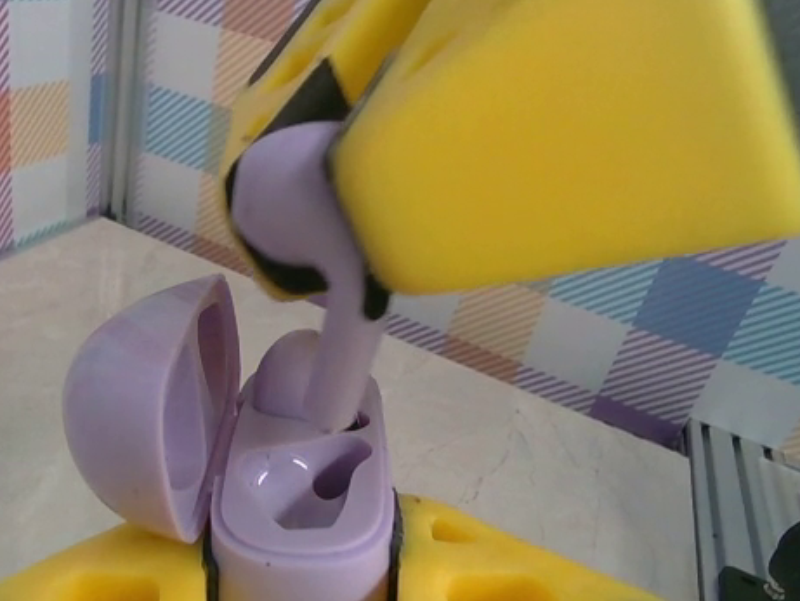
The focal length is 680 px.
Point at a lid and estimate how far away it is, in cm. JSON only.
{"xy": [153, 384], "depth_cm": 6.7}
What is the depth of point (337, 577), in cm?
6.5
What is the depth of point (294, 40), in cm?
9.8
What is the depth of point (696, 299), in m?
0.668
